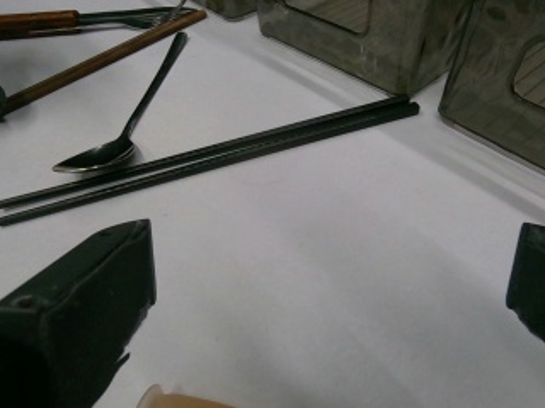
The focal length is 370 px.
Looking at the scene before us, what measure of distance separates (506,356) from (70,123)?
0.27m

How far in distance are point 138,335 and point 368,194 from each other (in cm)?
12.1

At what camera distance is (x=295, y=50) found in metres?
0.28

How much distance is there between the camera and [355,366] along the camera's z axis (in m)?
0.13

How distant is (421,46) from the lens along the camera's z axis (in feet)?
0.68

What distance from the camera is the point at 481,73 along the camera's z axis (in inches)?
7.09

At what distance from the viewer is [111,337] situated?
7.1 cm

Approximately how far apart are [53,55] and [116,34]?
0.05 metres

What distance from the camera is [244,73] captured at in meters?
0.27

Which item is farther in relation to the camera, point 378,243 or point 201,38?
point 201,38

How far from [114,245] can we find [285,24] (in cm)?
25.0

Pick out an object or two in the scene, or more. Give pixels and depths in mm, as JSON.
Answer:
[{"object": "black chopsticks", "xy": [213, 157], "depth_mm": 212}]

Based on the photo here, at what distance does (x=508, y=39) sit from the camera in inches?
6.40

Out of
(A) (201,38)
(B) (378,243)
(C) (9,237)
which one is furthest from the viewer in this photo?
(A) (201,38)

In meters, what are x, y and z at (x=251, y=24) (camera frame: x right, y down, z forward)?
(-0.018, -0.157, 0.323)

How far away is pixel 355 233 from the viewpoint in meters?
0.17

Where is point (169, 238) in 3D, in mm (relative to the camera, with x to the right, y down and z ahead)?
(-49, 17, 179)

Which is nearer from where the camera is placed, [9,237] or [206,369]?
[206,369]
